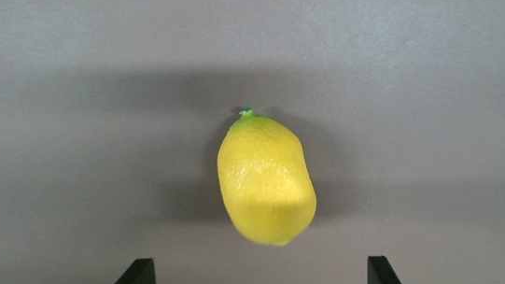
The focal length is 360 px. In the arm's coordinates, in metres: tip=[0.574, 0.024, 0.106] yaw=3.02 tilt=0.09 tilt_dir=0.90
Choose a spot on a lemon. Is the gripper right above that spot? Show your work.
Lemon: at (268, 191)
Going straight down, the gripper lands at: (271, 214)
Gap right in the picture ~ -0.002 m
Gap up in the picture ~ 0.014 m
Picture right, in the arm's axes = (cos(yaw), sin(yaw)) = (cos(3.02), sin(3.02)) = (-0.993, 0.121)
Picture up, in the arm's axes = (-sin(yaw), cos(yaw)) = (-0.121, -0.993)
Move = gap right * picture right + gap up * picture up = -0.002 * (-0.993, 0.121) + 0.014 * (-0.121, -0.993) = (0.000, -0.014) m
New position = tip + move = (0.574, 0.024) + (0.000, -0.014) = (0.574, 0.010) m
Distance to move = sqrt(0.000**2 + (-0.014)**2) = 0.014 m
Lined up (within 0.02 m)? 0.014 < 0.02, so yes
